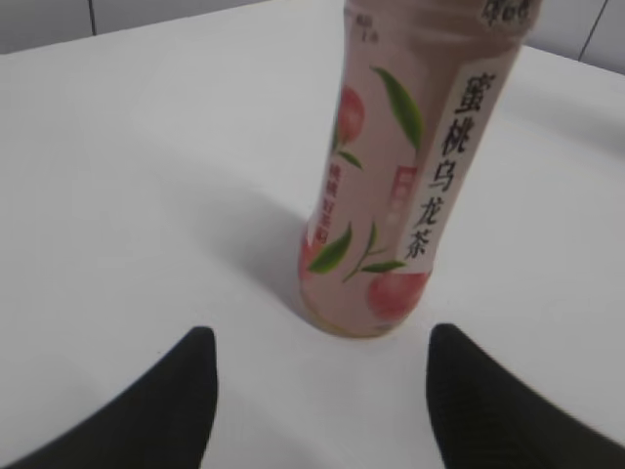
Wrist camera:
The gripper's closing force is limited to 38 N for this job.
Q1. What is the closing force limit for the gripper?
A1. 38 N

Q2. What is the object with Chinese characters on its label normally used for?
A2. Holding a drink

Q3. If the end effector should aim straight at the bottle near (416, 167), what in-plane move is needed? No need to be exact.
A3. You'd go 3 cm to the right and 3 cm up.

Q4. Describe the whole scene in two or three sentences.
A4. A pink bottle with peaches, green leaves and Chinese writing on its label stands on a plain white surface. Two dark gripper fingers show at the bottom of the photo. The top of the bottle is cut off by the edge of the view.

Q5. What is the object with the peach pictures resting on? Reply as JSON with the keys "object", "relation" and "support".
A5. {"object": "pink bottle", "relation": "on", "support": "white surface"}

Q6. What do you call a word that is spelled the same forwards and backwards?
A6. It is called a palindrome.

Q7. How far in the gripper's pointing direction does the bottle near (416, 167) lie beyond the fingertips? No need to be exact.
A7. 7 cm ahead.

